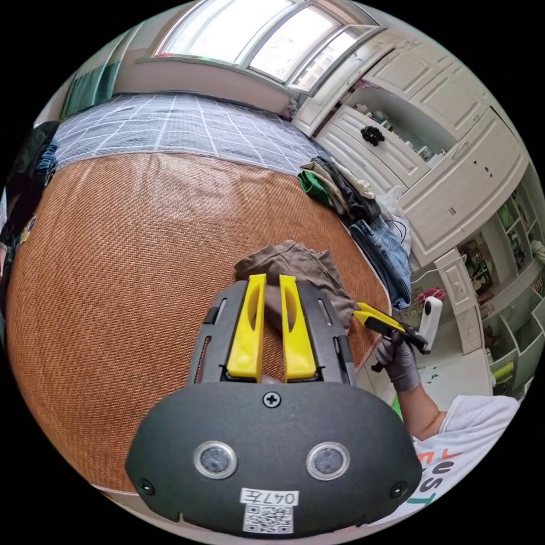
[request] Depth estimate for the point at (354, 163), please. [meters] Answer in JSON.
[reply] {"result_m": 3.30}
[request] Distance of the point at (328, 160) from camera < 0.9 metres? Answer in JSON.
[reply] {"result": false}
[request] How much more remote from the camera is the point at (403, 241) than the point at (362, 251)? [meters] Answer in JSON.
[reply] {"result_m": 0.66}
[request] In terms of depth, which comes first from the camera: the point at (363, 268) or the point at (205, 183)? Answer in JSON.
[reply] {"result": "point at (205, 183)"}
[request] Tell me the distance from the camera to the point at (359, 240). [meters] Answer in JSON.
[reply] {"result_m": 1.79}
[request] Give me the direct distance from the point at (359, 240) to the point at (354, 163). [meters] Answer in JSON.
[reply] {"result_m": 3.15}
